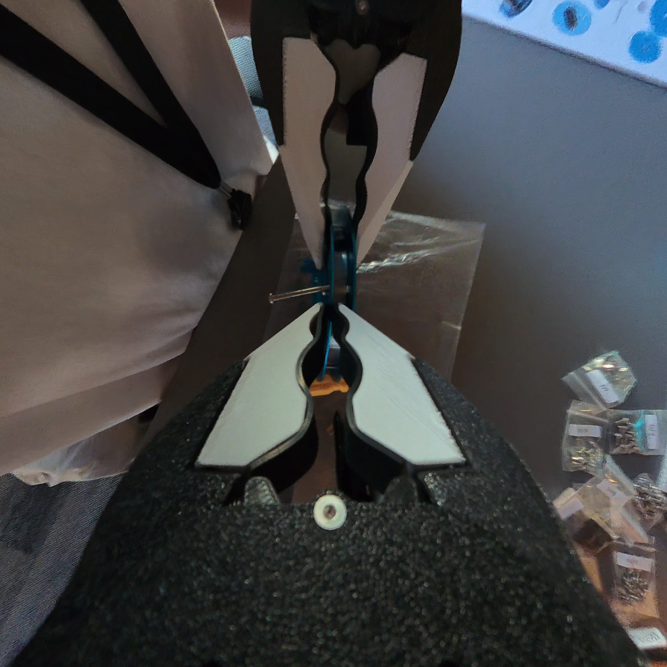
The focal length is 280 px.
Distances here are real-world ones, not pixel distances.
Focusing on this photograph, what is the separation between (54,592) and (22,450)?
1279 mm

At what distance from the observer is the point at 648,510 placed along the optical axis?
0.814ft

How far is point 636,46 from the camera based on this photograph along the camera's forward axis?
0.947 feet

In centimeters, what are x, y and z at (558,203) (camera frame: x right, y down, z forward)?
(22.2, -12.8, 27.6)

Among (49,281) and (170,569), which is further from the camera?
(49,281)

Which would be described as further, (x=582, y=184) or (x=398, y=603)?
(x=582, y=184)

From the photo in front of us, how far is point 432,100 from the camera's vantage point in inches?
5.22

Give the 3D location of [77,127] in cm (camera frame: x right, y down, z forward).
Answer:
(-12.9, -10.4, 14.1)

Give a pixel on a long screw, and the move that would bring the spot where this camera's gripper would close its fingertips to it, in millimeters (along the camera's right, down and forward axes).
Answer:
(299, 293), offset (-20, -9, 16)

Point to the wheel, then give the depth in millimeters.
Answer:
(341,267), 149 millimeters

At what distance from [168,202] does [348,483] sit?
26.4 centimetres

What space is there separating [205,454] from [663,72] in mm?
522

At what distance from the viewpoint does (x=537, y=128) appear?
0.283 metres

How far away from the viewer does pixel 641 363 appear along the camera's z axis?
0.264 m

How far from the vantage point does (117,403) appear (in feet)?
0.741

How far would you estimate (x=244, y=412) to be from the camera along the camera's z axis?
2.99 inches

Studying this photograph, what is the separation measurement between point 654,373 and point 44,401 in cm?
48.8

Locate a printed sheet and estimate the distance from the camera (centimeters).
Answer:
[613,29], 29.0 centimeters

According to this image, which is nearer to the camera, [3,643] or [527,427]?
[527,427]

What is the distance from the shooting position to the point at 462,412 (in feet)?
0.248
